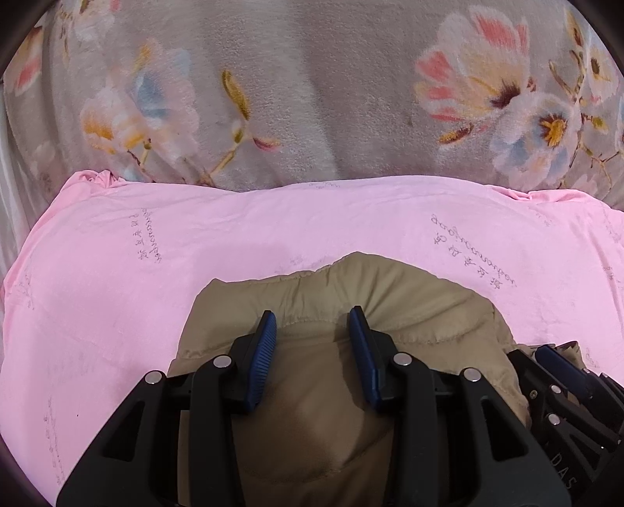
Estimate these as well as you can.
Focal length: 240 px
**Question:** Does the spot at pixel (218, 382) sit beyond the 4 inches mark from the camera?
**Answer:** No

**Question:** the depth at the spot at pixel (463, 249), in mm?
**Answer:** 194 millimetres

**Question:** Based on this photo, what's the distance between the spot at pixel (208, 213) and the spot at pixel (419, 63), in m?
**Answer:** 0.302 metres

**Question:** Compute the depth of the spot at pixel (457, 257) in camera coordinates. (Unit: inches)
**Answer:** 7.4 inches

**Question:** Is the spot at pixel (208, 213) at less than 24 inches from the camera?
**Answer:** Yes

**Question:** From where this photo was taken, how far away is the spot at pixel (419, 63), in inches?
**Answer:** 7.1 inches

